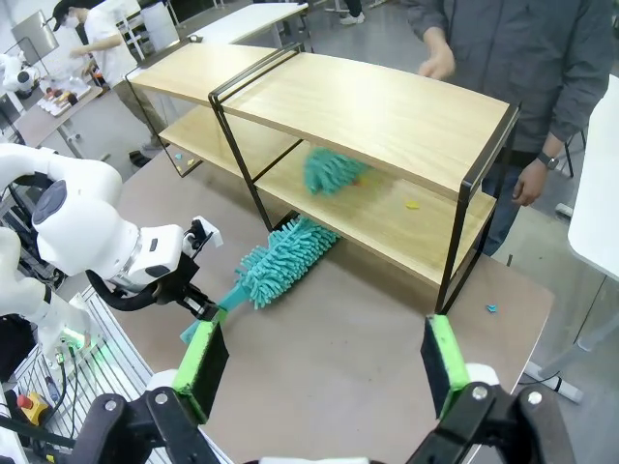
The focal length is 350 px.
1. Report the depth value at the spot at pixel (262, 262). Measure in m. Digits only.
0.629
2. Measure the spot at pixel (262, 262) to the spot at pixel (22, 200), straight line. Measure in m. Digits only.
1.986
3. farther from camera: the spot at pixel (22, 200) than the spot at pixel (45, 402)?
Yes
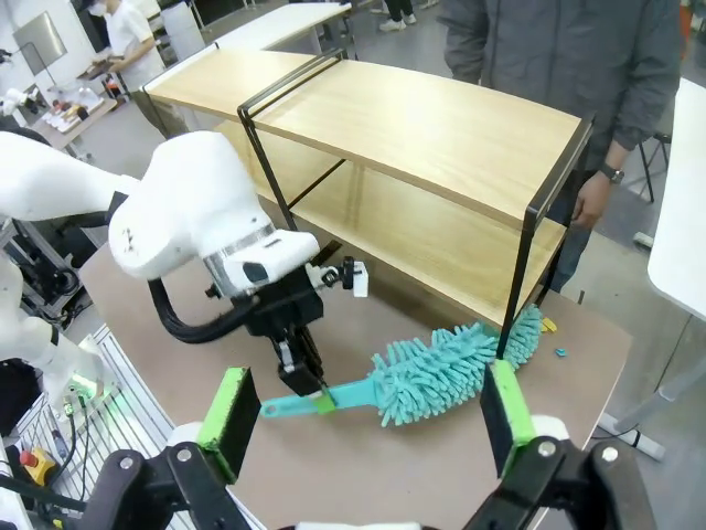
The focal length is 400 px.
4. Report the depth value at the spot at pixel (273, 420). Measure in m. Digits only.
0.610
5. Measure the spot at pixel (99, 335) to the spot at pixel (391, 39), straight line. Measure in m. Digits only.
3.514
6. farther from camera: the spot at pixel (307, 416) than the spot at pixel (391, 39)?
No
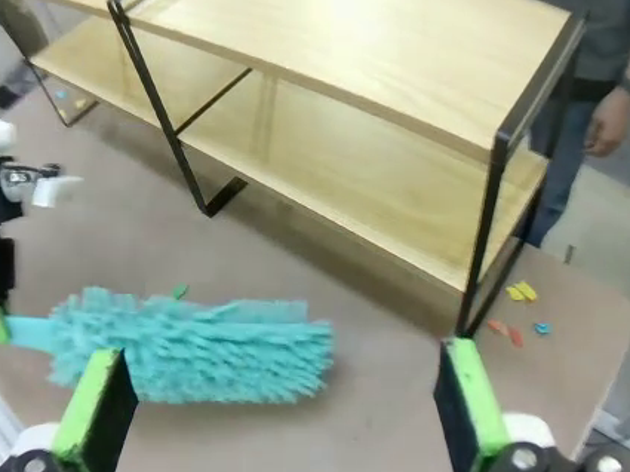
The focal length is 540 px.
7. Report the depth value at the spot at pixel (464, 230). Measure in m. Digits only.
0.518
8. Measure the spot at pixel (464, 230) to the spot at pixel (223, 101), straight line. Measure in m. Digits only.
0.354
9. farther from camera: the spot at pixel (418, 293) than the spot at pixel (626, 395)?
No
